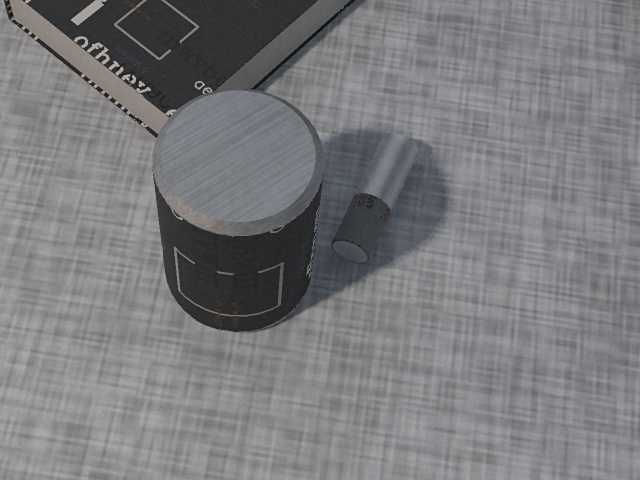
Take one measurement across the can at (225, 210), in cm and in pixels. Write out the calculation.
True span ≈ 7.0 cm
Edges: (157, 210), (318, 210)
Apparent span = 318 - 157 = 161 px
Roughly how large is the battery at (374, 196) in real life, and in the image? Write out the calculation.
True span ≈ 7.3 cm
Edges: (346, 259), (403, 136)
Apparent span = √((403 - 346)² + (259 - 136)²) = 136 px
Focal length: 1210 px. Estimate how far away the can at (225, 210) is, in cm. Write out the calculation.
Distance = focal length · true span / apparent span = 1210 · 7.0 / 161 = 52.6 cm
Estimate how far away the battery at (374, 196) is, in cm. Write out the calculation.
Distance = focal length · true span / apparent span = 1210 · 7.3 / 136 = 64.9 cm
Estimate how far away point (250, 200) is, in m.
0.507
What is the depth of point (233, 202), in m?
0.506
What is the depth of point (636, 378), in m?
0.600
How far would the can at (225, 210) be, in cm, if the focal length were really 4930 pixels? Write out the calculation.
Distance = focal length · true span / apparent span = 4930 · 7.0 / 161 = 214.3 cm
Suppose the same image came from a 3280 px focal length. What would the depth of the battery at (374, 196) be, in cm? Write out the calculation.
Distance = focal length · true span / apparent span = 3280 · 7.3 / 136 = 176.1 cm
